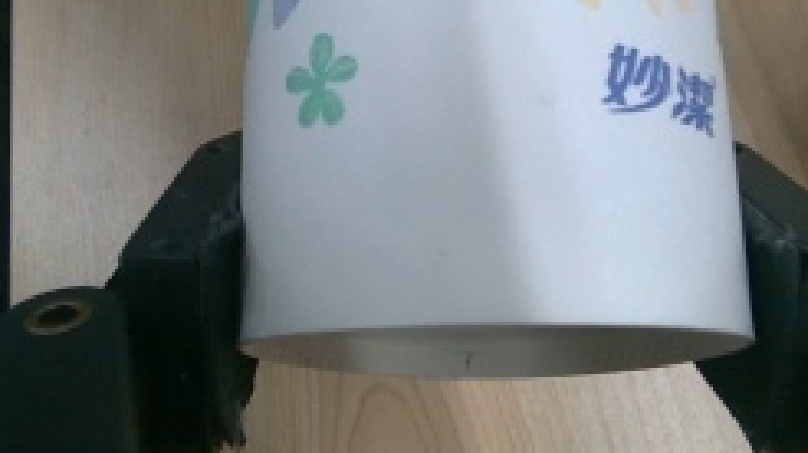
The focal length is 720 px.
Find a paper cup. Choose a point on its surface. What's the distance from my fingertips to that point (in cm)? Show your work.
Where the fingertips would meet: pixel (459, 178), depth ≈ 11.2 cm
Paper cup: pixel (494, 221), depth ≈ 6.0 cm
Forward = object depth - fingertip depth = 6.0 - 11.2 = -5.2 cm
Right of the fingertips ≈ -0.1 cm
Down from the fingertips ≈ 0.1 cm
Straight-line distance = √(forward² + right² + down²) = √((-5.2)² + (-0.1)² + 0.1²) = 5.2 cm
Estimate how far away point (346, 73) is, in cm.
6.6
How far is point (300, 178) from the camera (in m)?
0.068
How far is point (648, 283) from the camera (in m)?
0.062
